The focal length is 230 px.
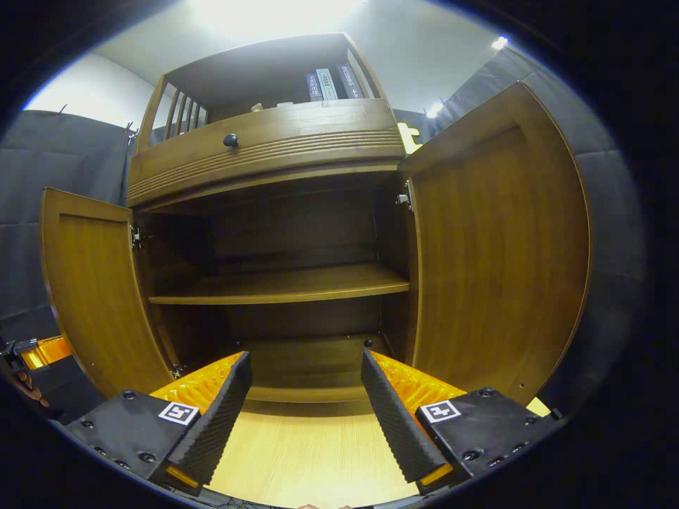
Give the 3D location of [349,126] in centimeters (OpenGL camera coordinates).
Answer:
(2.6, 24.7, -33.2)

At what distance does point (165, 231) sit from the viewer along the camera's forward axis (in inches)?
17.81

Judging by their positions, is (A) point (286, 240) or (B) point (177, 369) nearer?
(B) point (177, 369)

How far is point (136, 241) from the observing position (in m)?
0.338

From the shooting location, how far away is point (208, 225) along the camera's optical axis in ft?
2.236

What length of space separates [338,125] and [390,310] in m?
0.515

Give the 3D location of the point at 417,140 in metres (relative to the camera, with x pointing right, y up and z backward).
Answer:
(0.542, 0.841, -1.255)

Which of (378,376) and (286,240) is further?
(286,240)

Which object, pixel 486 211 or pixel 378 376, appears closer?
pixel 378 376

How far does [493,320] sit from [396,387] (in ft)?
0.431

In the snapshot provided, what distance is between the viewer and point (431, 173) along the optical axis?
0.260 meters

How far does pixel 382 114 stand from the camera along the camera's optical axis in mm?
334

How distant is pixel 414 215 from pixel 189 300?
0.450m

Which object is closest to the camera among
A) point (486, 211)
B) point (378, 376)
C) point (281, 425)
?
point (378, 376)

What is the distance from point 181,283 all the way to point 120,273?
0.227m

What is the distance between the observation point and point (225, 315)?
0.752m

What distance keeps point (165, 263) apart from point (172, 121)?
1.688 ft

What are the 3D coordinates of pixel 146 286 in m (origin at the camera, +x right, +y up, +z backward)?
(-0.426, -0.081, -0.366)

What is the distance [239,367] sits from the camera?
4.53 inches

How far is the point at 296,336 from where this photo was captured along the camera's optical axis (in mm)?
779

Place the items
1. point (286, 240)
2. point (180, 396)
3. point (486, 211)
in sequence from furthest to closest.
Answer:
point (286, 240)
point (486, 211)
point (180, 396)

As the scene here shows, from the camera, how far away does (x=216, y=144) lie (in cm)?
32.5

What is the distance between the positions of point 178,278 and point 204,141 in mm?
413
